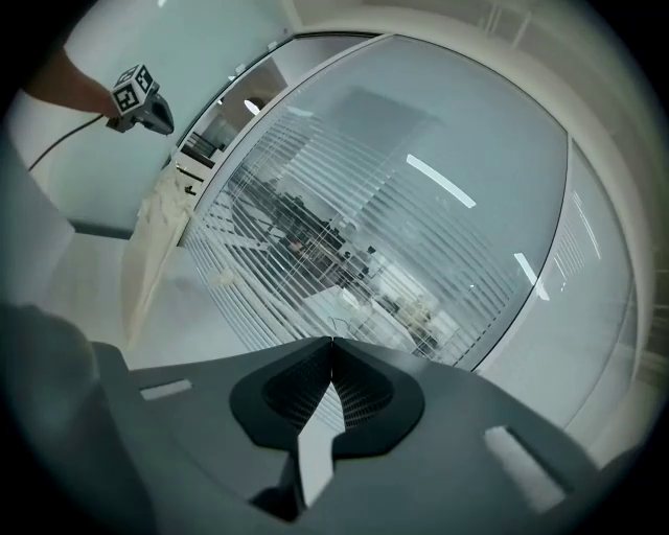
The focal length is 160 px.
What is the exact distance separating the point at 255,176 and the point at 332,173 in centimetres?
29.4

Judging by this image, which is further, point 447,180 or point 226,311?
point 226,311

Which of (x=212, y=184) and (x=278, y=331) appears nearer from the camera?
(x=278, y=331)

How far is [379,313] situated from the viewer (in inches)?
14.38

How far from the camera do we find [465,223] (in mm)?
319

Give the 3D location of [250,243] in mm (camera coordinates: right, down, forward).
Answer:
(-273, -60, 473)

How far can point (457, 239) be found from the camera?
0.324 m

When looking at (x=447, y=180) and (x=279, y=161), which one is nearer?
(x=447, y=180)

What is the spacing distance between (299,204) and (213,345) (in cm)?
46.5

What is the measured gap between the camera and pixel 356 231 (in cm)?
39.6

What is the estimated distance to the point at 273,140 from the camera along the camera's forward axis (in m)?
0.478

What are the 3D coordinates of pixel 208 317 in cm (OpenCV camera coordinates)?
(-38.1, 16.5, 38.8)

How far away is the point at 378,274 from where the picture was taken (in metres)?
0.374

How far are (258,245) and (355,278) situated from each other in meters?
0.316

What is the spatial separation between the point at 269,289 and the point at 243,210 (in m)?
0.298

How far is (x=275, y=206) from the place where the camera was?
0.461m

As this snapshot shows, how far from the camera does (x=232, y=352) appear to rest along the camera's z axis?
362 millimetres

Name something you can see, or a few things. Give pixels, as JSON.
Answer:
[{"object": "bag", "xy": [157, 239]}]
